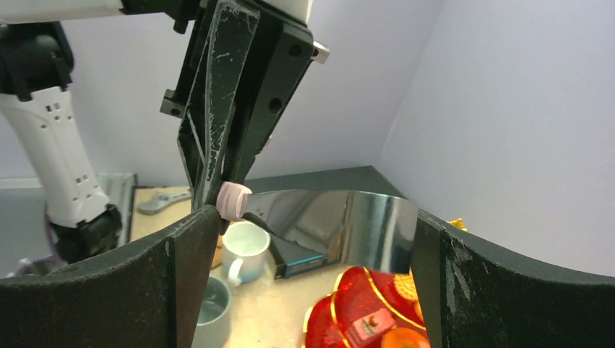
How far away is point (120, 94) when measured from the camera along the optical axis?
2.201 feet

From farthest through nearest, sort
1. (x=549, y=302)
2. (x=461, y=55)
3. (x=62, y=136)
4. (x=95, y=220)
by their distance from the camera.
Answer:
1. (x=461, y=55)
2. (x=95, y=220)
3. (x=62, y=136)
4. (x=549, y=302)

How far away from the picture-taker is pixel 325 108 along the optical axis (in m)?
0.869

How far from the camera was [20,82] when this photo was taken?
1.142ft

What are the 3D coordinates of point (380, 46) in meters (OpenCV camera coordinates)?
(0.175, -0.347, 0.821)

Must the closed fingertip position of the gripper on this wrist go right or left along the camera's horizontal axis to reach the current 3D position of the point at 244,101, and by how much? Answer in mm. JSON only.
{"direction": "left", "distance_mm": 38}

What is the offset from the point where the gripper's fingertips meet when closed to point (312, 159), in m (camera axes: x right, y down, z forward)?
(-0.002, -0.073, 0.803)

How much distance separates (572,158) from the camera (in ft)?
1.864

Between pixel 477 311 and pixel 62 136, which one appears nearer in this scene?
pixel 477 311

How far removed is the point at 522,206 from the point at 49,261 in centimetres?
90.9

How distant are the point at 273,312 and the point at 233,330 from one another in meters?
0.078

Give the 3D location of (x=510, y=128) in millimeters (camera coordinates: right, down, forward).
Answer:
(424, -108, 670)

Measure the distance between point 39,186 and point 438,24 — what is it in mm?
1050

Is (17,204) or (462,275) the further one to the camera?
(17,204)

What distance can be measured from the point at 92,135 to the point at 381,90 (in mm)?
735

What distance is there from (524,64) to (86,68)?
0.889 meters

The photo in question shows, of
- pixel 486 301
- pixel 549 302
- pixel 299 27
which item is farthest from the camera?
pixel 299 27

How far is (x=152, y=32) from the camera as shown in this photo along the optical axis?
2.051 ft

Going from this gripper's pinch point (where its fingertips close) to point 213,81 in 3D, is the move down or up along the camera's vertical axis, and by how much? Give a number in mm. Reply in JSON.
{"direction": "up", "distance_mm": 67}

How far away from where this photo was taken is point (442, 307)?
0.104 meters

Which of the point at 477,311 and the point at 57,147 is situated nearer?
the point at 477,311

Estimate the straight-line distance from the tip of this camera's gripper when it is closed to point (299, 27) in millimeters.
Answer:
106

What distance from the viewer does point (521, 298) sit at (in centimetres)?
6.5

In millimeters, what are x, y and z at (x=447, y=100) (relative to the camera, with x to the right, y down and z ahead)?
(349, -206, 819)

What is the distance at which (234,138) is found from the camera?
182mm

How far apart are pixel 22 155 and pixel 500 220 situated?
1053 mm

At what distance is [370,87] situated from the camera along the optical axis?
88.2 centimetres
